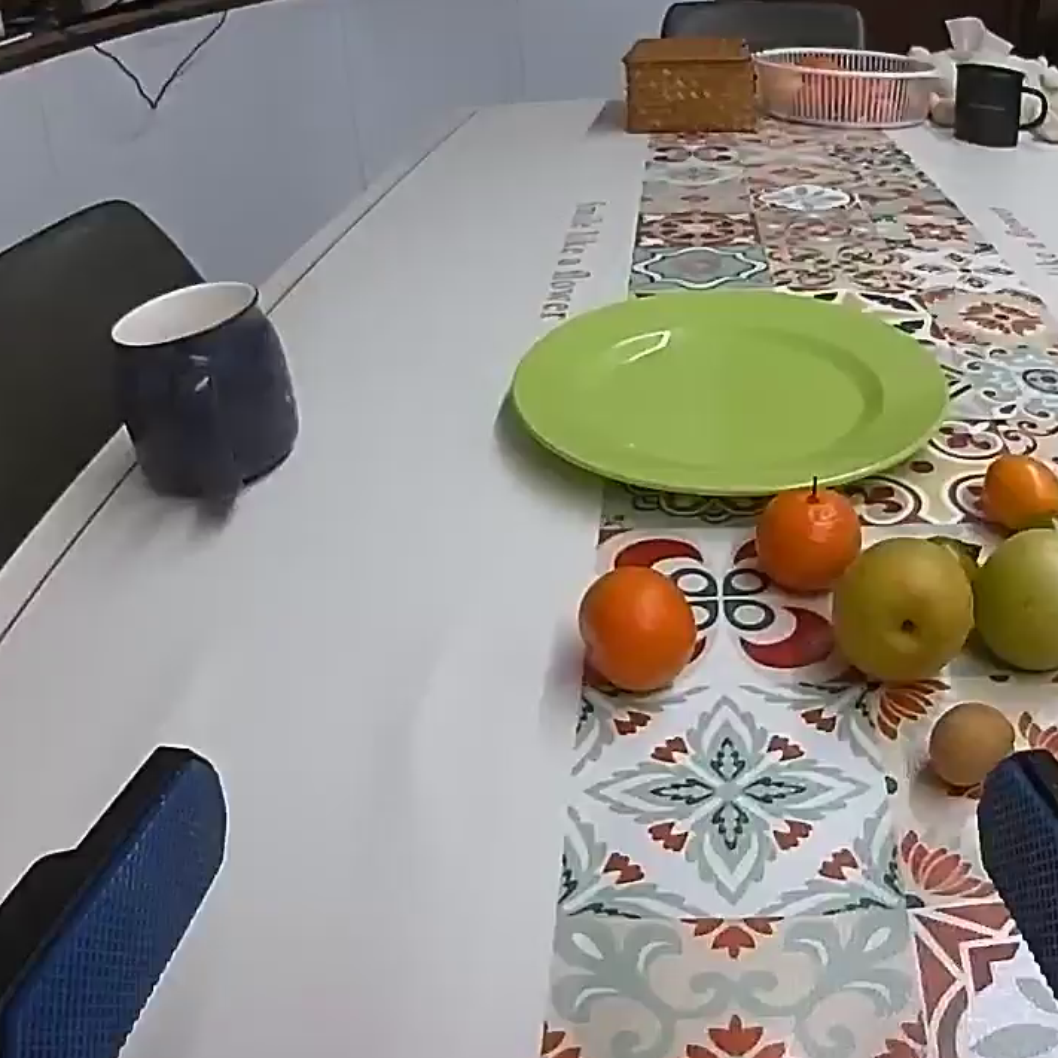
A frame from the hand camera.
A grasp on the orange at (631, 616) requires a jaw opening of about 3.8 cm.
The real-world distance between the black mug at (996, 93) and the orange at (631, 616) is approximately 99.1 cm.
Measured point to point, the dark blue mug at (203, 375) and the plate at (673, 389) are 24.2 cm apart.
